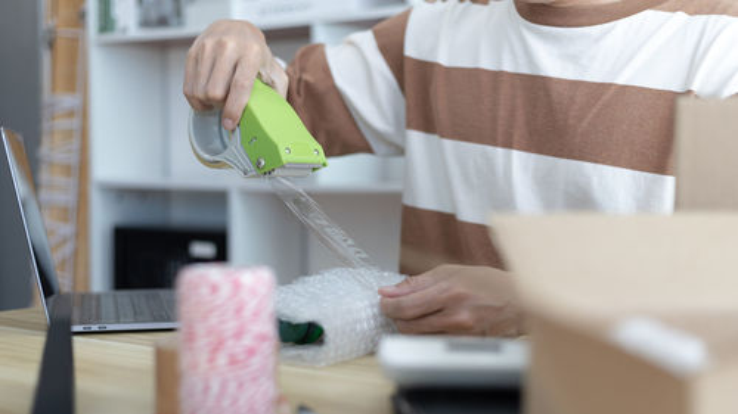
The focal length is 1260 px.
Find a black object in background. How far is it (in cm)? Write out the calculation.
Pixel: (163, 254)
Endpoints: (115, 262), (226, 240)
Apparent size = √((226 − 115)² + (262 − 240)²) = 113 px
True size ≈ 27.9 cm
Depth = focal length × true size / apparent size = 1260 × 27.9 / 113 = 311.1 cm
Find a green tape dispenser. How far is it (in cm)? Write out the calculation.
Pixel: (257, 139)
Endpoints: (189, 131), (322, 148)
Apparent size = √((322 − 189)² + (148 − 131)²) = 134 px
True size ≈ 15.4 cm
Depth = focal length × true size / apparent size = 1260 × 15.4 / 134 = 144.8 cm
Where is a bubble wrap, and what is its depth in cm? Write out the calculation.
Pixel: (337, 313)
Endpoints: (282, 346), (403, 279)
Apparent size = √((403 − 282)² + (346 − 279)²) = 138 px
True size ≈ 14.7 cm
Depth = focal length × true size / apparent size = 1260 × 14.7 / 138 = 134.2 cm
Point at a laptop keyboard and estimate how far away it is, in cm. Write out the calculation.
Pixel: (124, 307)
Endpoints: (74, 308), (173, 305)
Apparent size = √((173 − 74)² + (308 − 305)²) = 99 px
True size ≈ 12.6 cm
Depth = focal length × true size / apparent size = 1260 × 12.6 / 99 = 160.4 cm
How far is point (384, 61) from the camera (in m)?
1.96
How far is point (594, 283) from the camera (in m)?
0.95
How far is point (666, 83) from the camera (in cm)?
165.7
